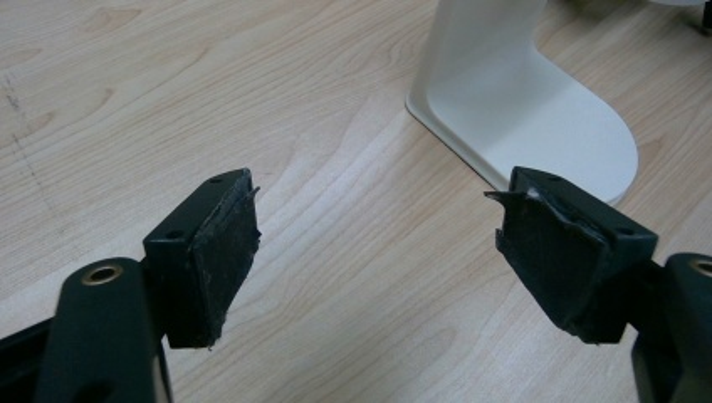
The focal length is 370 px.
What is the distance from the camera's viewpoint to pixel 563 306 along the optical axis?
8.2 centimetres

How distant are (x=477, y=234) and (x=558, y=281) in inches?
4.36

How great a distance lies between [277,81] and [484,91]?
0.130 m

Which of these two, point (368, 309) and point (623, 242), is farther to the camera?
point (368, 309)

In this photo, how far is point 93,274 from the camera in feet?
0.228

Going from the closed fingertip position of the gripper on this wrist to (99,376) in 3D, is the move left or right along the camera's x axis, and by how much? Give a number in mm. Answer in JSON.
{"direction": "left", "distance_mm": 39}

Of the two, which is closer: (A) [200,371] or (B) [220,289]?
(B) [220,289]

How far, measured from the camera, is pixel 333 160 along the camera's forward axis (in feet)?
0.683

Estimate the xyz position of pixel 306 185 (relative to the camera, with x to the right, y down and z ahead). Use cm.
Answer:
(-2.7, -0.9, 19.9)

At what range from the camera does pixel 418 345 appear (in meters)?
0.164

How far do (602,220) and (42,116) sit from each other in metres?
0.270

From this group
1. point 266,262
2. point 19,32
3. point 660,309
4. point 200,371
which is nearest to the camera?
point 660,309

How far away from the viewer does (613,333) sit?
7.7 centimetres

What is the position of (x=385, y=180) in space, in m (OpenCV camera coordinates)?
(0.016, -0.012, 0.204)

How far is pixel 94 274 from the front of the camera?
70mm

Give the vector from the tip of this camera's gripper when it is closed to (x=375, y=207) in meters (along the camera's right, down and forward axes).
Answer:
(0.006, 0.008, 0.088)

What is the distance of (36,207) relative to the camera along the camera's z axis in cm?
18.0

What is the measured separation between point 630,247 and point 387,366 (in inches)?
4.58

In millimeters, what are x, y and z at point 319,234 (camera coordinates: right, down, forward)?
(-19, 16, 186)

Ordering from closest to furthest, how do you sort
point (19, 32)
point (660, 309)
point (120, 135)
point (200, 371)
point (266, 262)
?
1. point (660, 309)
2. point (200, 371)
3. point (266, 262)
4. point (120, 135)
5. point (19, 32)

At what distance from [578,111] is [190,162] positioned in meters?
0.234

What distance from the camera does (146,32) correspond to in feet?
0.805

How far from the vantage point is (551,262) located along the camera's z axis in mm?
86

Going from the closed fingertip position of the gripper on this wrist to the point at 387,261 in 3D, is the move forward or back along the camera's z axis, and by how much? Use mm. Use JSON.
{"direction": "forward", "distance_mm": 74}

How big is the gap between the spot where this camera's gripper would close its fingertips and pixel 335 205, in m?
0.088

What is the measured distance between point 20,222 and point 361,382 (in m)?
0.180

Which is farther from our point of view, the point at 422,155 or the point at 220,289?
the point at 422,155
